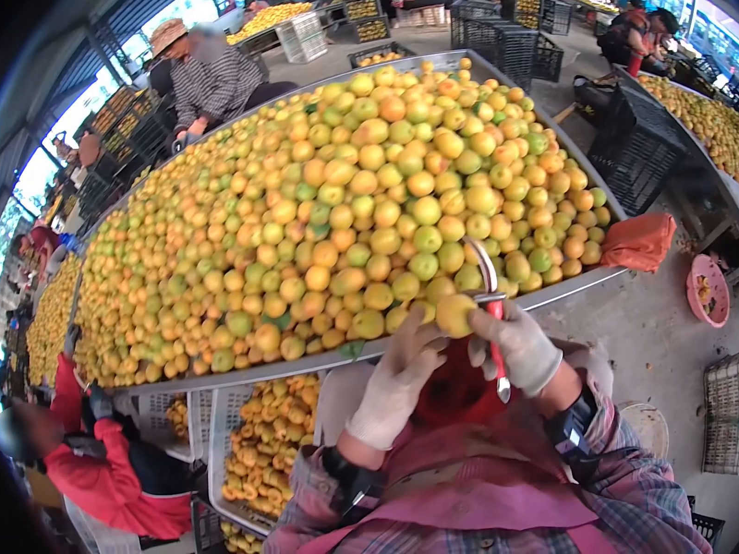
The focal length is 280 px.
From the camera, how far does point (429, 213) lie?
1.530 feet

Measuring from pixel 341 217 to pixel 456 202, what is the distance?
20.8 centimetres

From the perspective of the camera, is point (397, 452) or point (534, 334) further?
point (397, 452)

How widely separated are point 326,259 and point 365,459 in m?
0.352

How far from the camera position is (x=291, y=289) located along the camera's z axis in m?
0.510

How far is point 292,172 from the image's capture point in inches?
20.30

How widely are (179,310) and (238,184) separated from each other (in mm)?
352

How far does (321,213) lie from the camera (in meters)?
0.520

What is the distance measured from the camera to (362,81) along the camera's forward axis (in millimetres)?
464

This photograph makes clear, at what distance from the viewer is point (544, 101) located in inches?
50.14

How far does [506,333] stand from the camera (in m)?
0.255

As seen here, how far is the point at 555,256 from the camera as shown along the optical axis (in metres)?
0.443

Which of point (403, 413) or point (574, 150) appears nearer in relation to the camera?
point (403, 413)

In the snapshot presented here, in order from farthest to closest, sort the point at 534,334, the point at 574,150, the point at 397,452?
the point at 574,150
the point at 397,452
the point at 534,334

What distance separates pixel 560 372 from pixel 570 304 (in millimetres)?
762

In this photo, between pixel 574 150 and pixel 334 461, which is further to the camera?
pixel 574 150

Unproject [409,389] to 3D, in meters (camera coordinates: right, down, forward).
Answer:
(0.038, 0.114, 0.269)

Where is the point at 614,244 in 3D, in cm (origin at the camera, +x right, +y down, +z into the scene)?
(47.6, -6.7, 40.0)

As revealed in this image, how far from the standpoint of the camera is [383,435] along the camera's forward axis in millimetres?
265

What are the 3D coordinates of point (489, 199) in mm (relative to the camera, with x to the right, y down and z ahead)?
(200, -132, 437)

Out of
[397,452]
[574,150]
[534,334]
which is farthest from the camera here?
[574,150]

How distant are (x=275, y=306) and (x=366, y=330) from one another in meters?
0.183

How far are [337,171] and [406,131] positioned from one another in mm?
147
